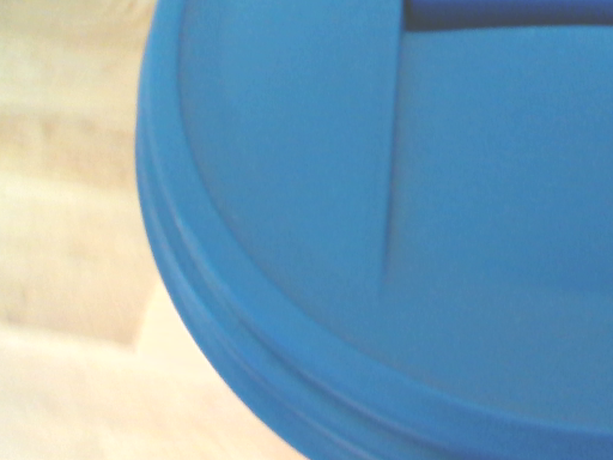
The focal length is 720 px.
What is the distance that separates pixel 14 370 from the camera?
0.462 meters

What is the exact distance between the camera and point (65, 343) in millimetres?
464

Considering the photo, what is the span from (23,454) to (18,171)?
0.180 metres

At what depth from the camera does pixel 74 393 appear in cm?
45.6

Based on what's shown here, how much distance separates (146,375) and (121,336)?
0.100ft

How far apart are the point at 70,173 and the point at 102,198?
0.029m

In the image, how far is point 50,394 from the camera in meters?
0.456

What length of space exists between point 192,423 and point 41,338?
110 mm

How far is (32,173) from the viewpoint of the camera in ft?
1.621

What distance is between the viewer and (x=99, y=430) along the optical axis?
0.449 metres

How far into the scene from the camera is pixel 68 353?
0.462 meters

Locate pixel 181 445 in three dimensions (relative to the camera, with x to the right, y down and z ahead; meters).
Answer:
(-0.074, 0.128, 0.443)

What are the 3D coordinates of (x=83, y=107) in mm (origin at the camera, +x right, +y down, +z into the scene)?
(-153, -84, 503)

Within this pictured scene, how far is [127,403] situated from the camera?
45.2 cm

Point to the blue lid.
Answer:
(451,200)
